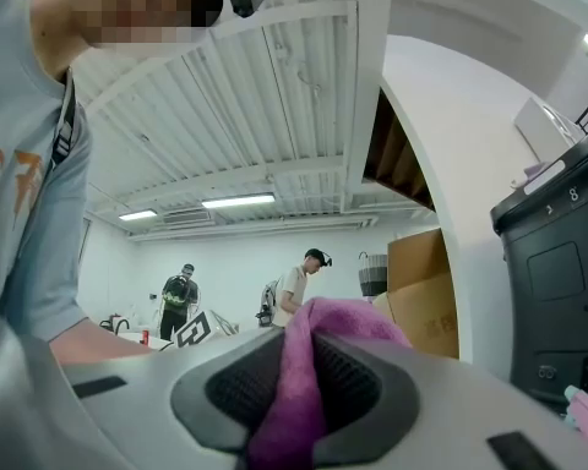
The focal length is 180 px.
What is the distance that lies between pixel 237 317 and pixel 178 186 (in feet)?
8.63

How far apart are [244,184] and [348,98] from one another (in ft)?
6.78

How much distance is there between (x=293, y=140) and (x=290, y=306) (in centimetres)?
189.8

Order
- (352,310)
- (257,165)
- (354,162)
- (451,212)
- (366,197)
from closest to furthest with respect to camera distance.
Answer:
(352,310) < (451,212) < (354,162) < (257,165) < (366,197)

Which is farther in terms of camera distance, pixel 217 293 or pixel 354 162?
pixel 217 293

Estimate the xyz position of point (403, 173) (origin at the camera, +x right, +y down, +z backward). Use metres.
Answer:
(1.418, -0.809, -2.126)

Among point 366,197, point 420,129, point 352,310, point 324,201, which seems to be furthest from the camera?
point 324,201

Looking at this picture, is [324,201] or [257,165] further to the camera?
[324,201]

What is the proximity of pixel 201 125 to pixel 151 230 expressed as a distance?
3528mm

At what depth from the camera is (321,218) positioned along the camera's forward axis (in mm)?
3471

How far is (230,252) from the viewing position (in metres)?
3.88

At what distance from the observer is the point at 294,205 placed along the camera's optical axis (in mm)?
3594

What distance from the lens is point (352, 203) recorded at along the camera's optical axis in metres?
3.13

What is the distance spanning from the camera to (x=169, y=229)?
3.93 metres

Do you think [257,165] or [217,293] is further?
[217,293]

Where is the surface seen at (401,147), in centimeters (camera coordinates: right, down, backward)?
(125.1, -103.3, -187.2)

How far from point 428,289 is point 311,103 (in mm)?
1918

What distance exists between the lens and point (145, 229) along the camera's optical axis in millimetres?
4075

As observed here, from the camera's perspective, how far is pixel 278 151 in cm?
232.0

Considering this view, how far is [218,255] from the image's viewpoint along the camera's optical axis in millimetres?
3901

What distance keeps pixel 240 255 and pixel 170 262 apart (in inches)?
74.66

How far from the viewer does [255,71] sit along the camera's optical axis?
1.35 meters

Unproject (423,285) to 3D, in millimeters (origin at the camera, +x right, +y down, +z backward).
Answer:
(631, 247, -776)
